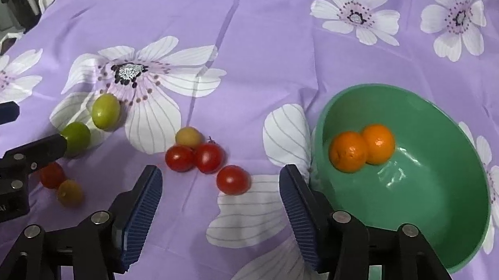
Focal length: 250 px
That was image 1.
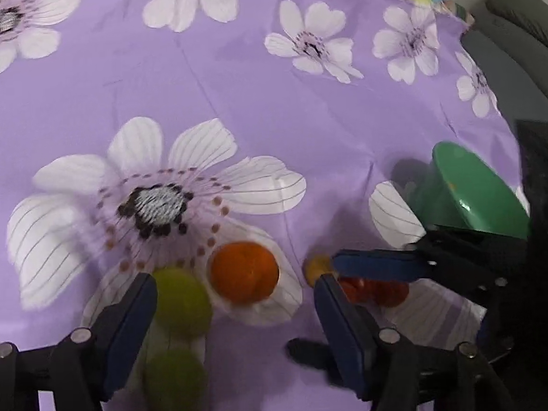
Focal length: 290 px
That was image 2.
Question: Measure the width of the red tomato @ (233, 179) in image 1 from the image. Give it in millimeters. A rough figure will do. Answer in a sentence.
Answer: The real width of the red tomato @ (233, 179) in image 1 is roughly 31 mm.

